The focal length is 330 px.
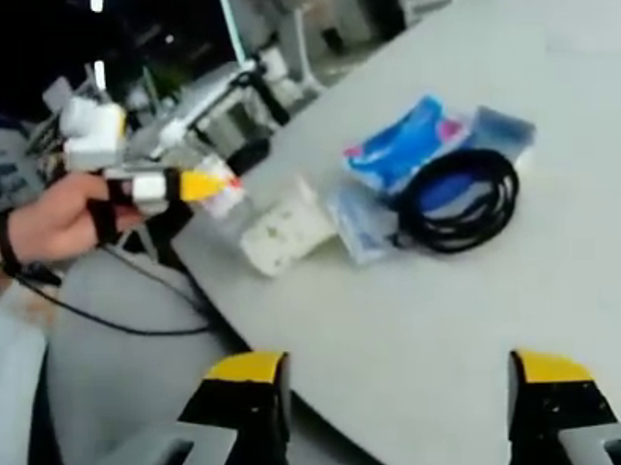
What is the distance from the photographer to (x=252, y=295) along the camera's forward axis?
13.68 inches

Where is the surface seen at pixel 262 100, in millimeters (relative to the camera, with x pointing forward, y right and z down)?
(787, -131, -323)

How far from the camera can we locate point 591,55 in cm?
29.9

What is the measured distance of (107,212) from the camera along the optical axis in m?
0.315

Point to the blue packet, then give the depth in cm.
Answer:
(405,141), 31.9 cm

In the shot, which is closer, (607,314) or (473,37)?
(607,314)

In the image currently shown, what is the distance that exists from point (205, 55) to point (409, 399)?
30.03 inches

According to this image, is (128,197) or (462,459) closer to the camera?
(462,459)

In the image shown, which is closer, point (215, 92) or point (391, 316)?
point (391, 316)

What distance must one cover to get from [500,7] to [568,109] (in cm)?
59.1

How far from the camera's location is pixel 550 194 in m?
0.221

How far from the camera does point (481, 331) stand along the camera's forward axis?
191 mm

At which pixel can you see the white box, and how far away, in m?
[286,227], 0.305 m

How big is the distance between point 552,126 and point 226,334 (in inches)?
16.29

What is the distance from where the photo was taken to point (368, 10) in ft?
10.550

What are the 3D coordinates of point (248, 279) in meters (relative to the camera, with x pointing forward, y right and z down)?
(0.371, -0.071, 0.053)

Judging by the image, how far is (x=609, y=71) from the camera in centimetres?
26.2

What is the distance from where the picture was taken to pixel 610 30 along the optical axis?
0.311 m

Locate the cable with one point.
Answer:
[457, 200]

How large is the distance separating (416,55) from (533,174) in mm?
464
